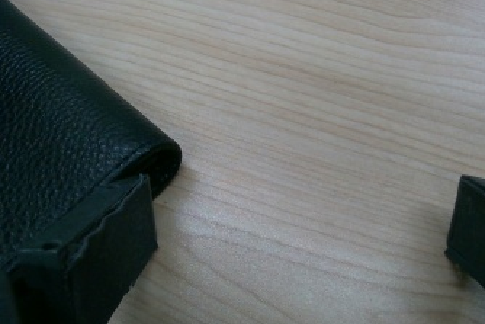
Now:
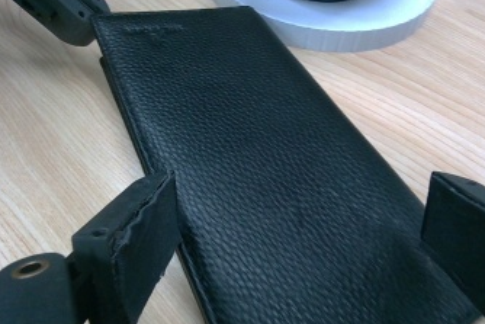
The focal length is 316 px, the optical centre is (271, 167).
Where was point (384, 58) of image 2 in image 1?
out of view
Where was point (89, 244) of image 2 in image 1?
on the gripper
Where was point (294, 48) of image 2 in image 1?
out of view
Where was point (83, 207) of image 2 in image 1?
out of view
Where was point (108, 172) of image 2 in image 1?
out of view
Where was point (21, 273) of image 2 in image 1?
on the gripper
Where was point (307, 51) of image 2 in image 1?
out of view
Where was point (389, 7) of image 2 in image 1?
out of view
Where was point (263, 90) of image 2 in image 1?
out of view
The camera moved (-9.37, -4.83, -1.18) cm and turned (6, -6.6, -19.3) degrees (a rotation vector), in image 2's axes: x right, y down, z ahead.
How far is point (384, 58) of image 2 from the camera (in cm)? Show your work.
Match in image 1: out of view, so can't triangulate
Depth ≈ 19.8 cm
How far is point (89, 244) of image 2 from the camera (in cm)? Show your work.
Match in image 1: it moves with the camera, so can't triangulate
Depth ≈ 5.8 cm
